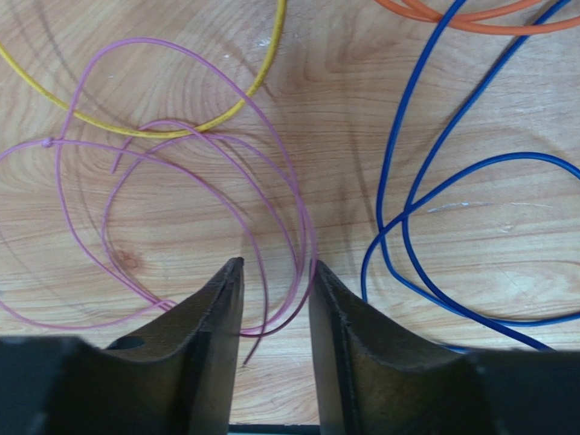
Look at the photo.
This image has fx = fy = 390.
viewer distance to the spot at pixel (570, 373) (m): 0.032
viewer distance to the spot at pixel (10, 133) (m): 0.147
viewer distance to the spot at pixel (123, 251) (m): 0.167
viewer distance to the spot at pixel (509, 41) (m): 0.103
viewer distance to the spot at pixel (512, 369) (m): 0.032
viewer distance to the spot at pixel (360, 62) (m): 0.112
